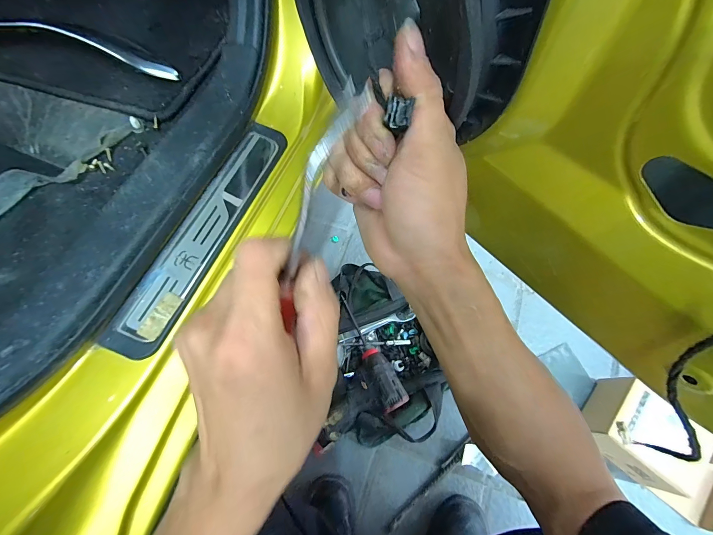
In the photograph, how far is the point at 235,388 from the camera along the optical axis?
13.5 cm

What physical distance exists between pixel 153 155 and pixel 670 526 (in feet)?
3.25

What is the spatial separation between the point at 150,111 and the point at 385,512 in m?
0.75

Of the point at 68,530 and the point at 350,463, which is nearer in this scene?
the point at 68,530

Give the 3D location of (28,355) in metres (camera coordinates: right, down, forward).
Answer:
(-0.267, 0.071, 0.261)

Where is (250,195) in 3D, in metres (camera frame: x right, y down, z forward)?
(-0.126, -0.086, 0.383)

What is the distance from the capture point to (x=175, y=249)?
0.34 m

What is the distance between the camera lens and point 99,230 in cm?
32.2

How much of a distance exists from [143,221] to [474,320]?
327mm

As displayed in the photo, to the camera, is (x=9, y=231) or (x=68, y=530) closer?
(x=68, y=530)

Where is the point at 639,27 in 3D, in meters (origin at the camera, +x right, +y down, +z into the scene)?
(0.127, -0.108, 0.144)

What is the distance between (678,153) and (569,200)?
0.187ft

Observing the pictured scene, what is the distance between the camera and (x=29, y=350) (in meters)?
0.26

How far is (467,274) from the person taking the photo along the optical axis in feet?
0.63

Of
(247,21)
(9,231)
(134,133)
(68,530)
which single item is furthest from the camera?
(134,133)

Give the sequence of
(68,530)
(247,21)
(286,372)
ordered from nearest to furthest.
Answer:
(286,372) < (68,530) < (247,21)

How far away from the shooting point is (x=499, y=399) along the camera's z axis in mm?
235

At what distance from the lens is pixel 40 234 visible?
13.44 inches

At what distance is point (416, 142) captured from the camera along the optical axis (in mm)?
161

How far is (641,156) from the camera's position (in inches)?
6.94

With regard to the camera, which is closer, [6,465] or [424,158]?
[424,158]

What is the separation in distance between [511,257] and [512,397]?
0.12m

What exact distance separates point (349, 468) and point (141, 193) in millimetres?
563
